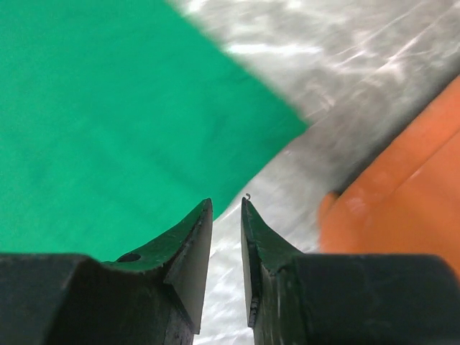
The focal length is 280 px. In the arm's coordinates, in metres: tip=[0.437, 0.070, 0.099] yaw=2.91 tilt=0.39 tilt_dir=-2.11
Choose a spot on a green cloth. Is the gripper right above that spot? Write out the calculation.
Green cloth: pixel (131, 122)
Where the gripper would land: (216, 142)
Error right in the image ~ -0.062 m
Error up in the image ~ 0.019 m
Image right, in the arm's axes = (cos(yaw), sin(yaw)) = (cos(2.91), sin(2.91)) = (-0.973, 0.230)
Image up, in the arm's axes = (-sin(yaw), cos(yaw)) = (-0.230, -0.973)
Move = error right * image right + error up * image up = -0.062 * (-0.973, 0.230) + 0.019 * (-0.230, -0.973) = (0.056, -0.033) m
New position = tip + move = (0.437, 0.070) + (0.056, -0.033) = (0.493, 0.037) m
Distance to move = sqrt(0.056**2 + (-0.033)**2) = 0.065 m
Lined up (within 0.02 m)? 0.065 >= 0.02, so no
